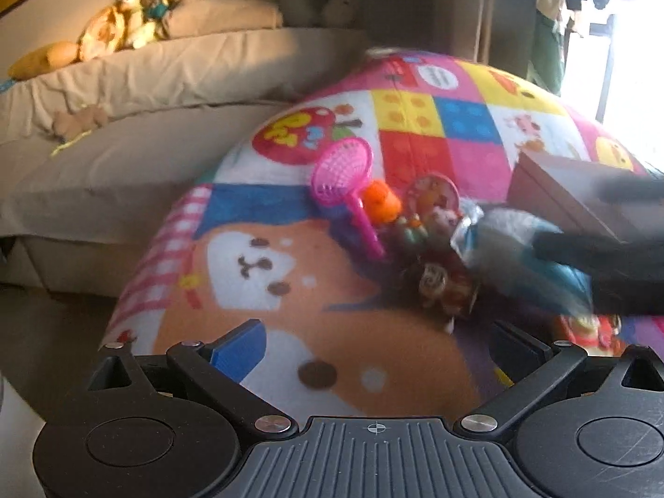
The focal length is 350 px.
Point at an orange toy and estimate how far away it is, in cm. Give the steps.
Location: (383, 201)
Edges: (366, 214), (394, 192)
Span in the image = sqrt((394 - 366)^2 + (214 - 192)^2) = 36 px
Real span: about 3.2 cm
Depth = focal length * real span / span in the image = 350 * 3.2 / 36 = 31.1 cm
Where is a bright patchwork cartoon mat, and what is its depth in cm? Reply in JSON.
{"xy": [412, 115], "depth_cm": 47.9}
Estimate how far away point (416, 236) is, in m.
0.28
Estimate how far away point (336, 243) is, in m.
0.31
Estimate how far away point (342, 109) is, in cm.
46.1
